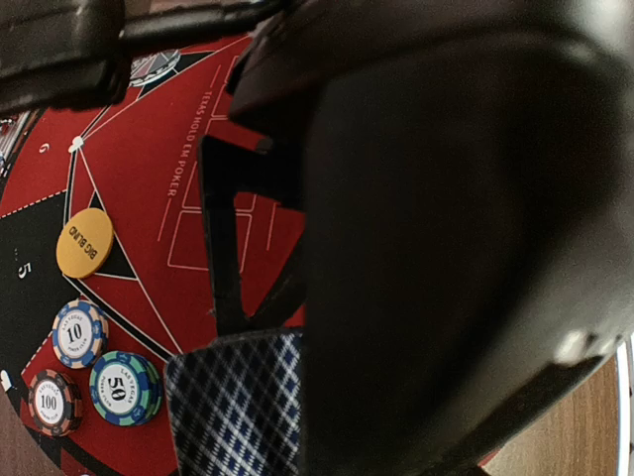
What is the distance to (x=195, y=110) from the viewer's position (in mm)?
219

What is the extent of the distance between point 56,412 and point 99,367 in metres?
0.045

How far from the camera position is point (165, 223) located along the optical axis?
185 mm

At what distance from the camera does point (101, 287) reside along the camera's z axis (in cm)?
17.0

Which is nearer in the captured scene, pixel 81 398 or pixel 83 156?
pixel 81 398

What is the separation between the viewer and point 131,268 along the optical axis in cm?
17.4

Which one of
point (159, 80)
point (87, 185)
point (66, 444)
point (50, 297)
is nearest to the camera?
point (66, 444)

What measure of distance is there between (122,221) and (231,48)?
175 mm

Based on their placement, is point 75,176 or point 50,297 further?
point 75,176

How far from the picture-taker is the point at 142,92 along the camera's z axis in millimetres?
229

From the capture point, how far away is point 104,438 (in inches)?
5.42

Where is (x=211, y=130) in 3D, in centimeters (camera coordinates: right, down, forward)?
(-7.9, -8.1, 21.1)

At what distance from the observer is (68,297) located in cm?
16.6

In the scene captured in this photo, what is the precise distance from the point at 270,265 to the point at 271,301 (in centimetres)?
5.7

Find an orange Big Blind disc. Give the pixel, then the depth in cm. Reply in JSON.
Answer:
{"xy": [85, 242], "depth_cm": 17.6}

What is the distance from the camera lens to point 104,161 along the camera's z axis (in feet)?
0.669

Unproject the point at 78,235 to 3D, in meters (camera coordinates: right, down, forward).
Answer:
(-0.162, -0.008, 0.177)

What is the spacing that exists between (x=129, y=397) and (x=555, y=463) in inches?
9.45
